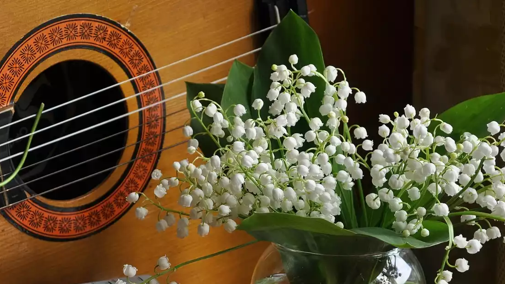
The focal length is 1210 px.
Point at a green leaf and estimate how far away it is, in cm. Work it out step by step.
Location: (335, 234)
Endpoints: (238, 227), (448, 240)
Span in the image = √((448 − 238)² + (240 − 227)²) = 210 px
Physical span ≈ 12.1 cm
Depth = focal length × physical span / span in the image = 1210 × 12.1 / 210 = 69.7 cm
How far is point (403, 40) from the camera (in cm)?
91.9
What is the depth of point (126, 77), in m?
0.815
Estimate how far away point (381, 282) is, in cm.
71.9
